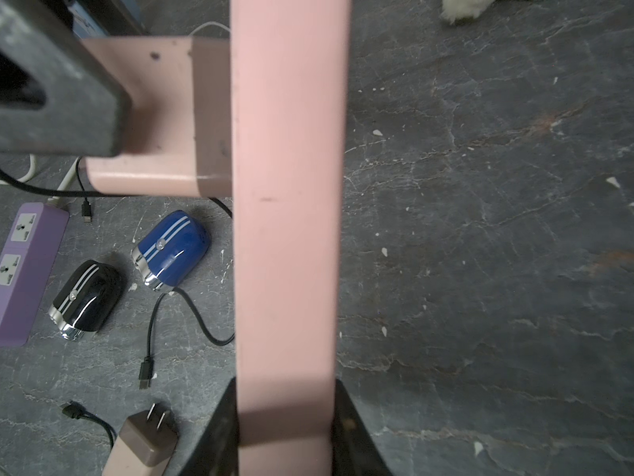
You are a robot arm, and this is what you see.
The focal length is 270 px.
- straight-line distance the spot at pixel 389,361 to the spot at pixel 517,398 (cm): 7.6
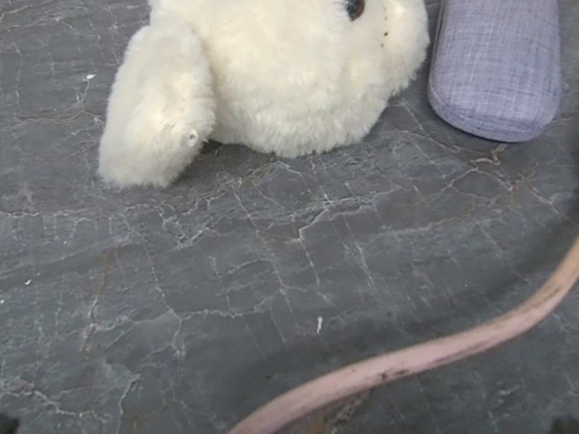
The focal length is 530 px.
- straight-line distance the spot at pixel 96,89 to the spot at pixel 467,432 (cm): 22.8
